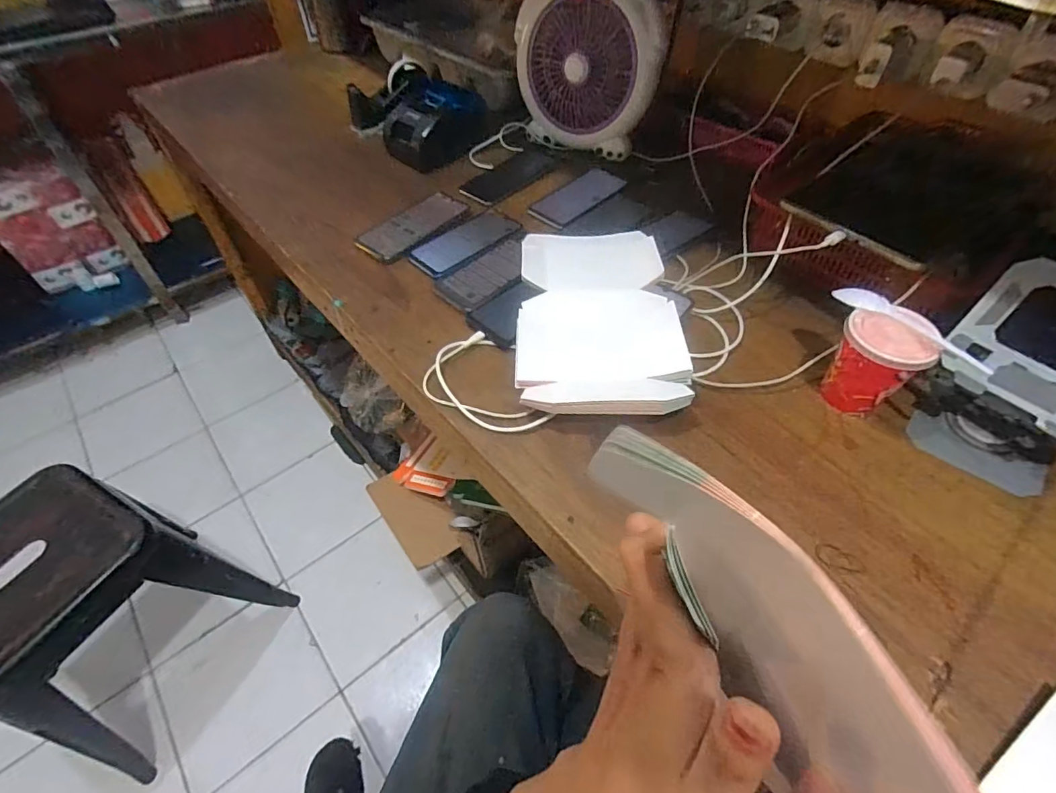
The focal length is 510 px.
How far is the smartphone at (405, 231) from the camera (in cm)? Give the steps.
Edge pixels: (367, 254), (460, 201)
Actual size across the line of sight ≈ 15.5 cm
Size in pixels = √((460 - 367)² + (254 - 201)²) = 107 px
Distance from the camera = focal length · actual size / size in pixels = 510 · 15.5 / 107 = 73.9 cm
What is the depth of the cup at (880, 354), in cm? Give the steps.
Edge pixels: (832, 360), (939, 360)
Actual size across the line of sight ≈ 10.5 cm
Size in pixels = 939 - 832 = 107 px
Distance from the camera = focal length · actual size / size in pixels = 510 · 10.5 / 107 = 50.0 cm
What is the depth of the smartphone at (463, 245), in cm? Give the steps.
Edge pixels: (418, 268), (508, 218)
Actual size across the line of sight ≈ 14.6 cm
Size in pixels = √((508 - 418)² + (268 - 218)²) = 103 px
Distance from the camera = focal length · actual size / size in pixels = 510 · 14.6 / 103 = 72.3 cm
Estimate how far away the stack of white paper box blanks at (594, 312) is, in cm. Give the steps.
Edge pixels: (604, 235), (604, 414)
Actual size across the line of sight ≈ 20.7 cm
Size in pixels = 414 - 235 = 179 px
Distance from the camera = focal length · actual size / size in pixels = 510 · 20.7 / 179 = 59.0 cm
